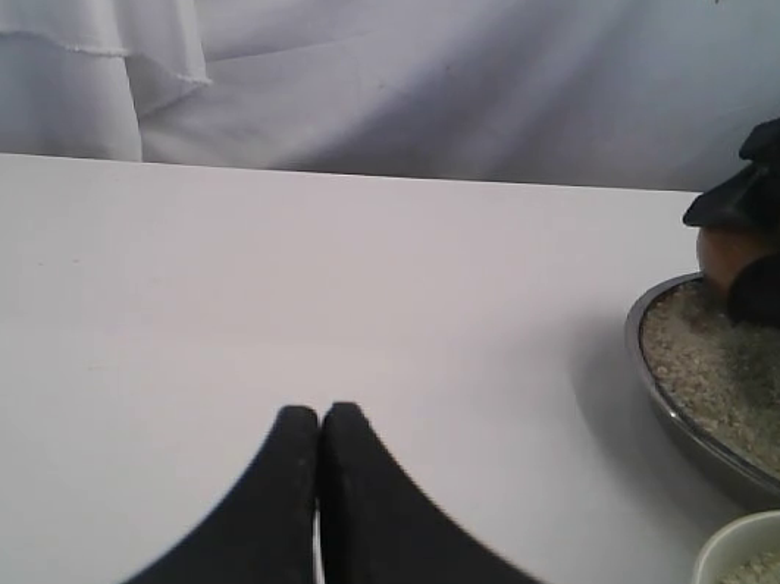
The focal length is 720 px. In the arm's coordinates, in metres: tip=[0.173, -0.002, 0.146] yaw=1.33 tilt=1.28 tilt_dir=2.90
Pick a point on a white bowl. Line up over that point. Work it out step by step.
White bowl: pixel (760, 533)
Where the gripper would land: below the image
Offset right in the image ≈ 0.166 m
Offset up in the image ≈ 0.085 m
Image right, in the arm's axes = (cos(yaw), sin(yaw)) = (cos(1.33), sin(1.33)) = (0.238, 0.971)
Image up, in the arm's axes = (-sin(yaw), cos(yaw)) = (-0.971, 0.238)
Move = offset right × image right + offset up × image up = 0.166 × (0.238, 0.971) + 0.085 × (-0.971, 0.238) = (-0.043, 0.181) m
Goal = tip + move = (0.173, -0.002) + (-0.043, 0.181) = (0.130, 0.179) m
Distance to move = √((-0.043)² + 0.181²) = 0.186 m
Lined up to begin with (within 0.02 m)? 0.186 ≥ 0.02, so no
